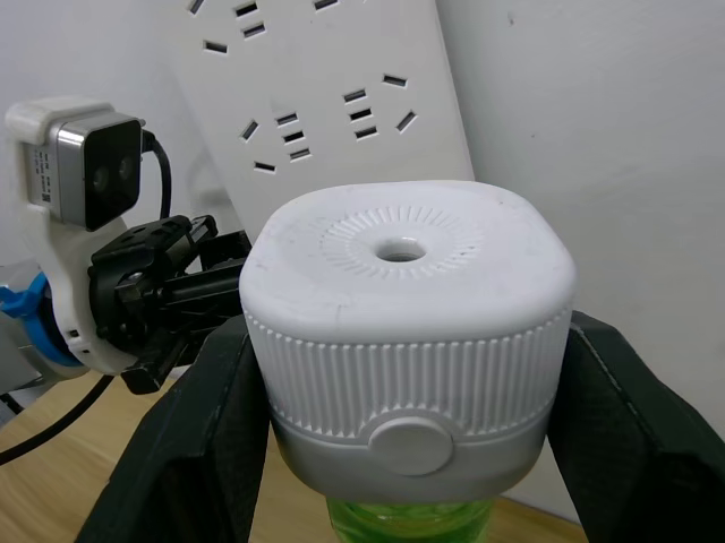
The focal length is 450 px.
Along the viewing direction, how far away is the surface at (631, 436)?
1) 6.1 cm
2) 12.0 cm
1)
is the surface at (534, 218) nearer to camera compared to the surface at (154, 419)
1) Yes
2) No
2)
Which is the closer of the two, the surface at (278, 265) or the surface at (44, 273)?
1) the surface at (44, 273)
2) the surface at (278, 265)
2)
Say the depth of the surface at (421, 291).
1) 24.0 cm
2) 6.5 cm
3) 3.4 cm
4) 12.5 cm
2)
Judging from the image, how far is the surface at (363, 251) from the surface at (154, 419)?
1) 18.2 cm
2) 4.2 cm
3) 2.0 cm
4) 8.7 cm
2)
Please tell me the depth of the surface at (363, 251) as seen from the camera.
1) 14.0 cm
2) 4.3 cm
3) 7.8 cm
4) 2.4 cm
3)
The surface at (631, 436) is how far from the surface at (278, 265)?
1) 5.9 cm
2) 34.9 cm
3) 10.6 cm
4) 19.2 cm
1)
